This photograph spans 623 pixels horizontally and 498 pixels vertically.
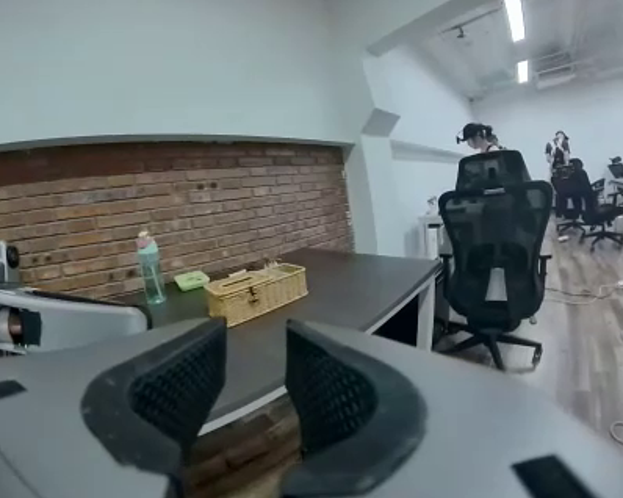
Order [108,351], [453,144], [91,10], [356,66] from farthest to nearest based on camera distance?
[453,144], [356,66], [91,10], [108,351]

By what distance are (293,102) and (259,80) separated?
0.827 feet

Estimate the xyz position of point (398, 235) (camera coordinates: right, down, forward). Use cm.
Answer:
(71.7, -9.6, 196.3)

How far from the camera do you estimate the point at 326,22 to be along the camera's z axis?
143.3 cm

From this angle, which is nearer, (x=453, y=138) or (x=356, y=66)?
(x=356, y=66)

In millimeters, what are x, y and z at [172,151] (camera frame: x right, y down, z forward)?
(-647, -453, 925)

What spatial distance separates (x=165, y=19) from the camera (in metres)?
0.665

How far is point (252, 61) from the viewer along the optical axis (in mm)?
1027

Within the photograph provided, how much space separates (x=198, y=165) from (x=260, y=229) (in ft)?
1.610

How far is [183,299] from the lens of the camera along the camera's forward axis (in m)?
0.809

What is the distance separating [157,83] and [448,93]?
4.724 m

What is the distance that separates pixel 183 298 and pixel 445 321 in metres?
1.726

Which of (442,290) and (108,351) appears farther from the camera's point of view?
(442,290)

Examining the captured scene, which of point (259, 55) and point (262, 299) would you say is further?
point (259, 55)

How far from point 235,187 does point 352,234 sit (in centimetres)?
102.5

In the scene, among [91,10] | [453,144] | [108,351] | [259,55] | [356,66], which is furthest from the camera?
[453,144]

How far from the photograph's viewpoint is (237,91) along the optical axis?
38.82 inches

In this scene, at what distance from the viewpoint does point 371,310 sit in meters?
0.657

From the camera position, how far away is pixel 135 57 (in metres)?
0.624

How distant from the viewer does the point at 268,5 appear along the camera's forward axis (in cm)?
105.9

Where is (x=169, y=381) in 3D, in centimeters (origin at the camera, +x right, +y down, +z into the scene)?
(-4.8, 5.1, 7.3)

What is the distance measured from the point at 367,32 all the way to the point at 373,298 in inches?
72.46

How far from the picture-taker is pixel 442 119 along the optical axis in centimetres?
312.2
